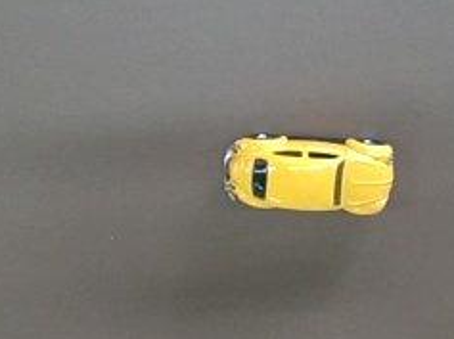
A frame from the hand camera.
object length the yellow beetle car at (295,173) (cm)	11
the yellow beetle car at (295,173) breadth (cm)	5
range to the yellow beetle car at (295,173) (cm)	46
